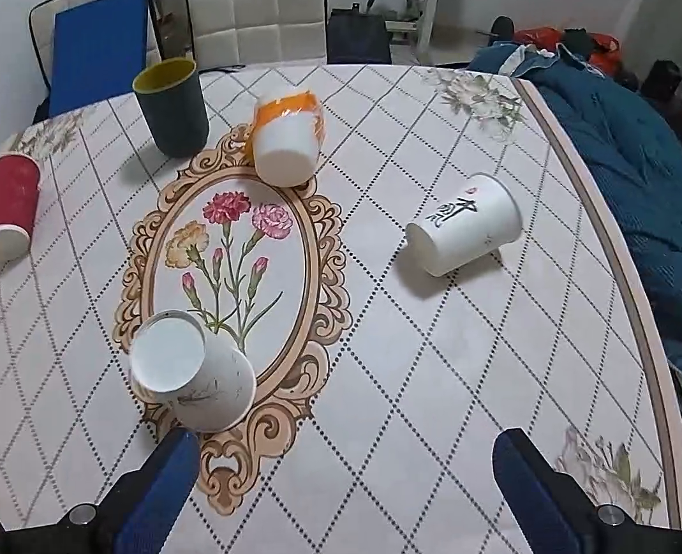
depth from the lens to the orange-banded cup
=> 35.2 cm
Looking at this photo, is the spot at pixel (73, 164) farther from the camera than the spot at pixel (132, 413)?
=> yes
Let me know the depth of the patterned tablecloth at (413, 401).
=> 30.3 cm
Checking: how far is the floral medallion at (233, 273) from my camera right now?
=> 35.6 cm
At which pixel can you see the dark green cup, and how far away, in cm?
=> (173, 105), 35.2 cm
